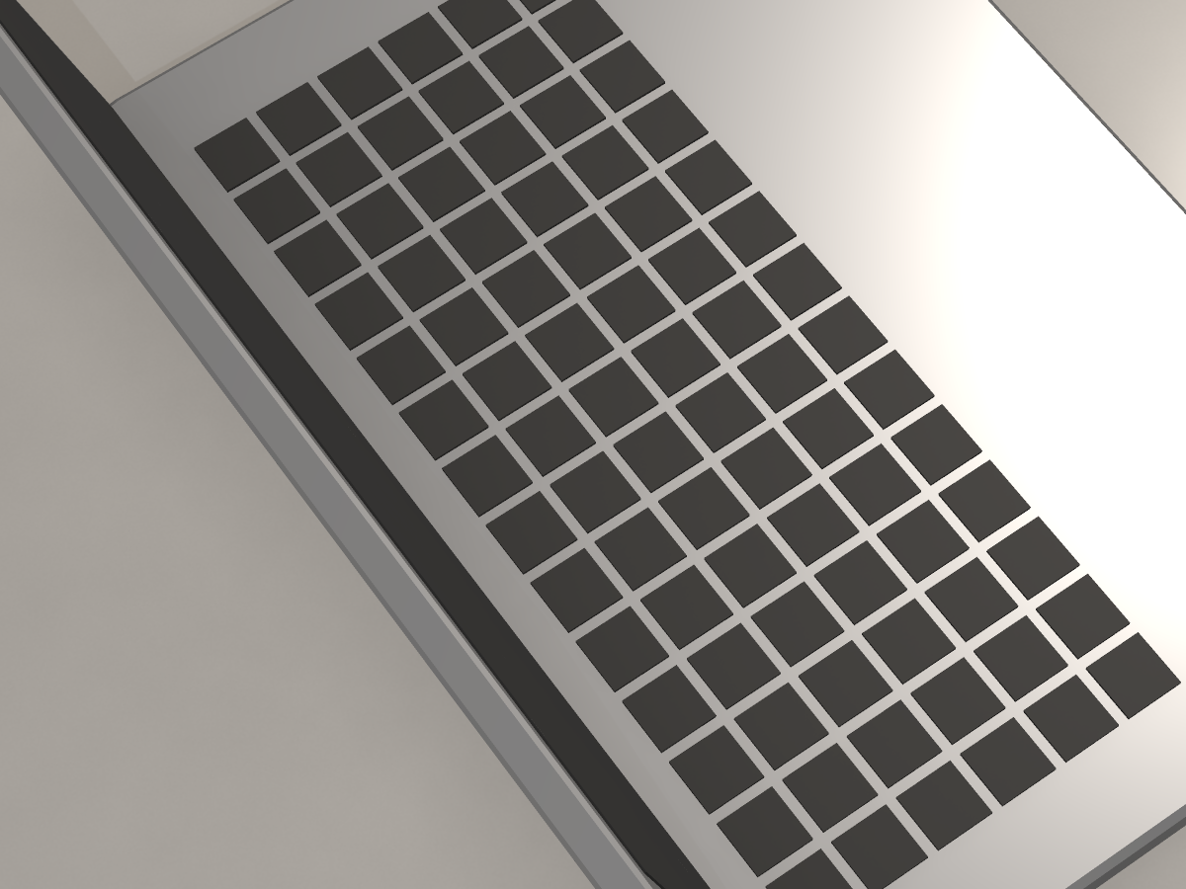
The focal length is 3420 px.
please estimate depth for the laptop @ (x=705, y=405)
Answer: about 847 mm
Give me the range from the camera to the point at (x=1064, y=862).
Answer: about 792 mm
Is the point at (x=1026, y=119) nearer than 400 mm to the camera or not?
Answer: no
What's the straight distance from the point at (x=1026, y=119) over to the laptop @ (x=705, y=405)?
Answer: about 120 mm
